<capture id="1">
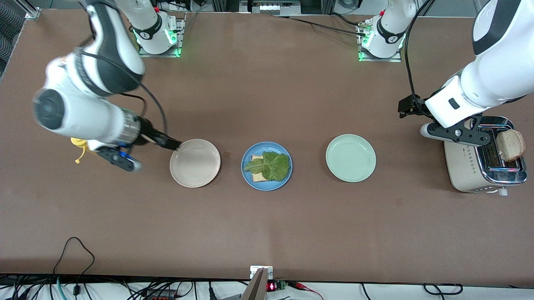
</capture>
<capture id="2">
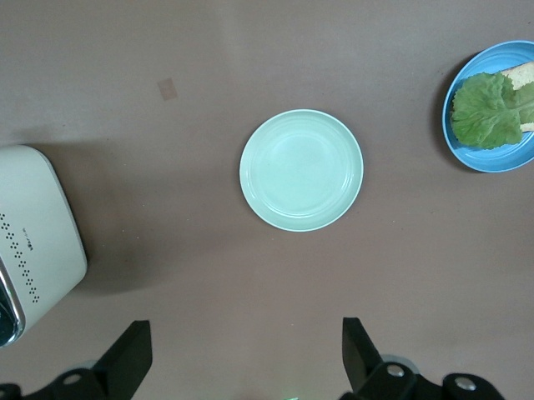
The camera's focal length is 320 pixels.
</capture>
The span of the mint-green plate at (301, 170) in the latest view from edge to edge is 19.9cm.
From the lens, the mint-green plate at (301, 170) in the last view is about 53.4cm away.
